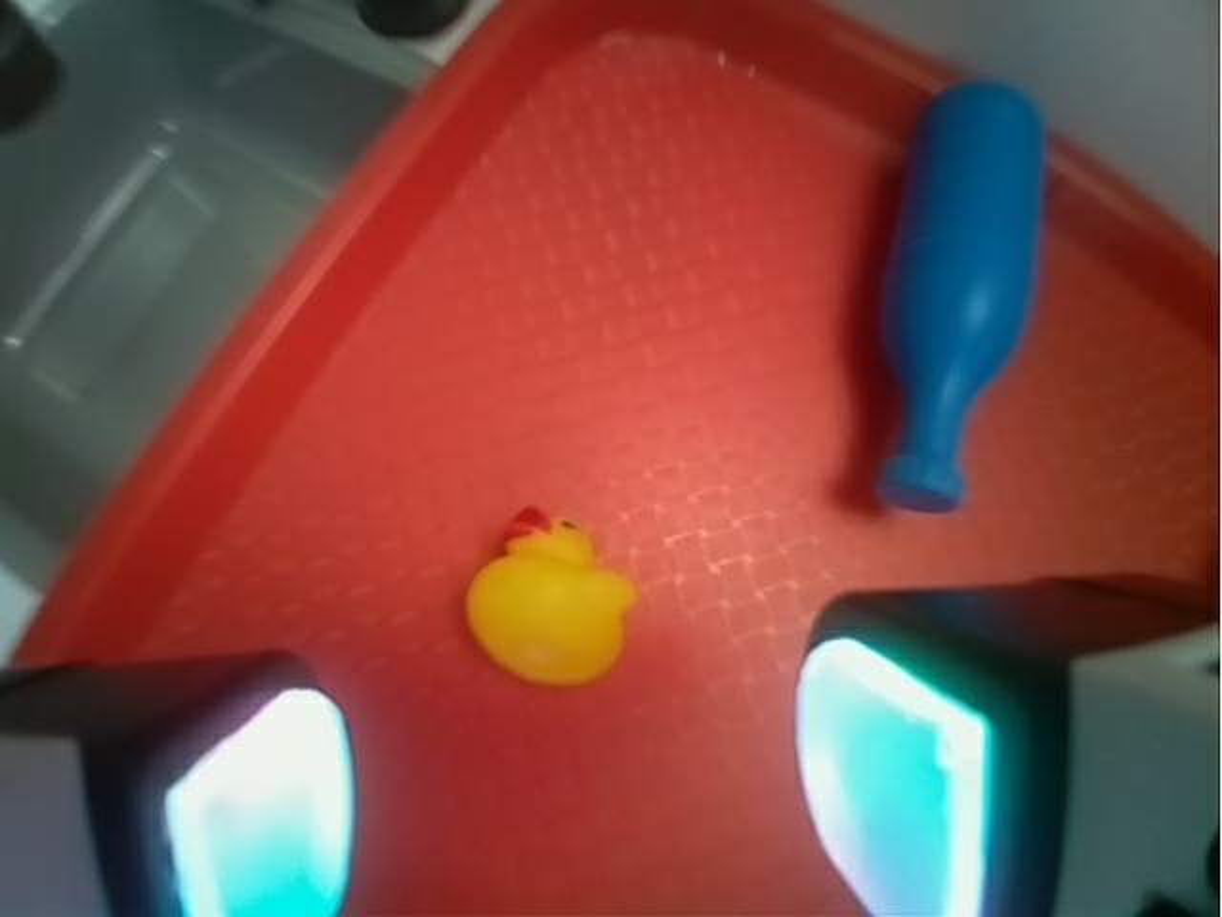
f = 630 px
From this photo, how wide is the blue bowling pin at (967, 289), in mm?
approx. 31mm
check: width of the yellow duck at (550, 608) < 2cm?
no
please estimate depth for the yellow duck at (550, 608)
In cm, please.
approx. 11.8cm
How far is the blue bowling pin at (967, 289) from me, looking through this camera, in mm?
approx. 131mm
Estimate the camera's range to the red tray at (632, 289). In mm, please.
approx. 159mm
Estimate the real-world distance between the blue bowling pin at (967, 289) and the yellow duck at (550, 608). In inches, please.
approx. 4.3in
